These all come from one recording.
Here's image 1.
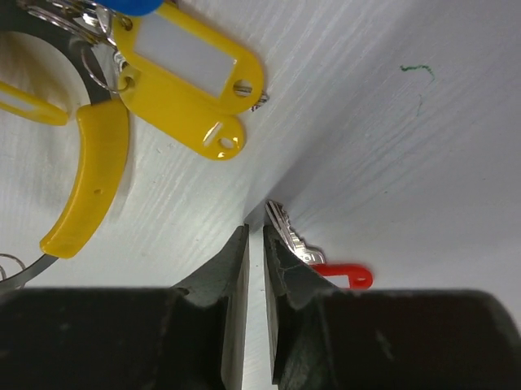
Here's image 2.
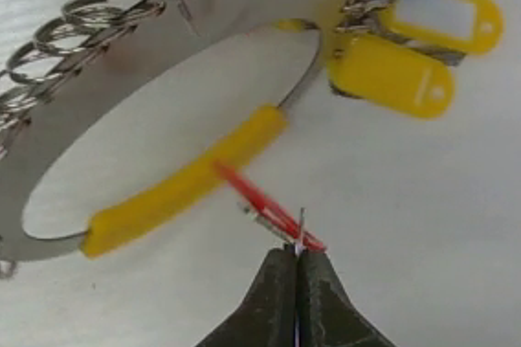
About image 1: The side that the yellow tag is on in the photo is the left.
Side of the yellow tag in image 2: right.
